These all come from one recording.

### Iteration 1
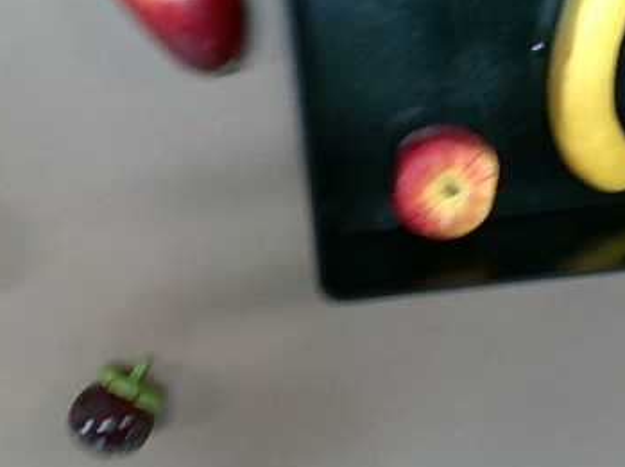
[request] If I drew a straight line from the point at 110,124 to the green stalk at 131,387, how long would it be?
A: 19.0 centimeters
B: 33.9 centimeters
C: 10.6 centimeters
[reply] A
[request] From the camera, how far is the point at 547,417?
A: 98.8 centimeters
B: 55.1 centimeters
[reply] B
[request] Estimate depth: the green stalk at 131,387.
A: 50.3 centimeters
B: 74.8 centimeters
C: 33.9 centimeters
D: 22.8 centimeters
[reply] A
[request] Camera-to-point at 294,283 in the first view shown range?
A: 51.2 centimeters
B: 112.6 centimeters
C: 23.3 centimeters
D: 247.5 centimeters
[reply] A

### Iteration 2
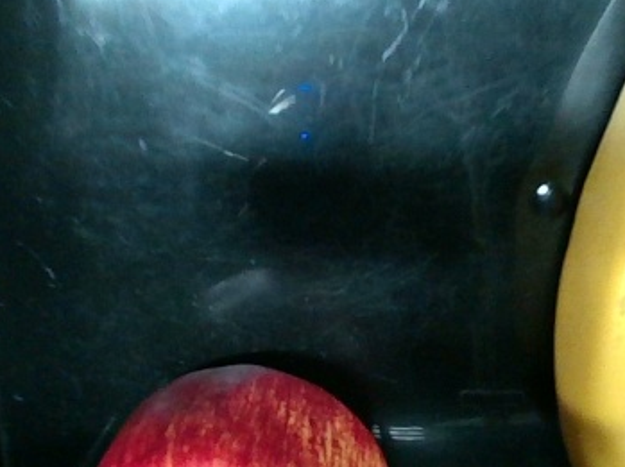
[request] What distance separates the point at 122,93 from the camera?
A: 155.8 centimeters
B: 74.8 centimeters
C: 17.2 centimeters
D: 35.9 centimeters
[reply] C
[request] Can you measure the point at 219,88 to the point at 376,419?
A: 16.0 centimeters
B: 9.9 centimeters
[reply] B
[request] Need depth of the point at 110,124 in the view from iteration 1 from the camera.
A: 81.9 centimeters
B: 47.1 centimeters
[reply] B

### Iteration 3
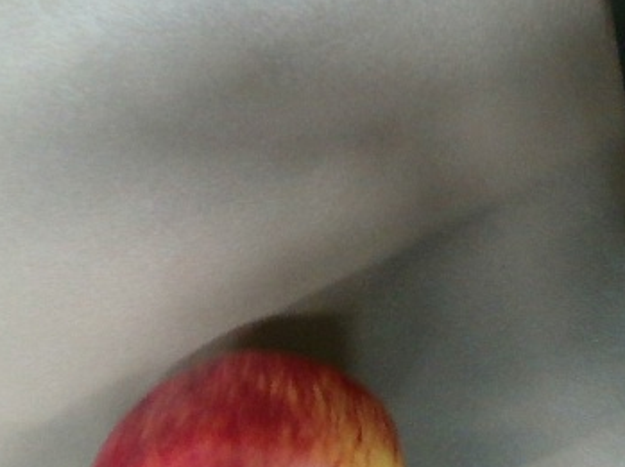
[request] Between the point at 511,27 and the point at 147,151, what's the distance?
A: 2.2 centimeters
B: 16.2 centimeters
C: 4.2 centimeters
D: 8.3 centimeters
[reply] D

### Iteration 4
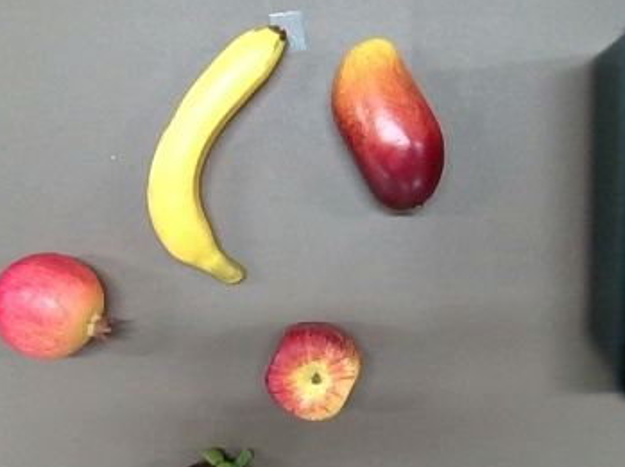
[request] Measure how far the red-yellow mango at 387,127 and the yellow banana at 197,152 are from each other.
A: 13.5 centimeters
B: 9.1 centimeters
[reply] A
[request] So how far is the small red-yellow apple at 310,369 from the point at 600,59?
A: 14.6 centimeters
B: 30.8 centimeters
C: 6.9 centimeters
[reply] B
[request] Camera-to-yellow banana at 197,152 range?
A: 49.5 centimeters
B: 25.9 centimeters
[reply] A
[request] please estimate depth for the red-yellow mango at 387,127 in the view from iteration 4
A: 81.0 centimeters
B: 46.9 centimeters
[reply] B
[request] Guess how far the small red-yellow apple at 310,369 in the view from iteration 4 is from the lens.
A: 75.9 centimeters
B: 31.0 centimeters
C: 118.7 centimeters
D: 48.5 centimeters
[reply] D
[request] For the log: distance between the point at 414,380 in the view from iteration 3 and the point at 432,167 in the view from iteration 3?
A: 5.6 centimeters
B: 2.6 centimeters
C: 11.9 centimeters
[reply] A
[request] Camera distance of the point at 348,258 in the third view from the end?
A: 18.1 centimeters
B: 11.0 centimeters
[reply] A
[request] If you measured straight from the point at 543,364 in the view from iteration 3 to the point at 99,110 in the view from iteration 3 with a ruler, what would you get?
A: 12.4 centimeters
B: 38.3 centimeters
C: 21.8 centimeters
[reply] A
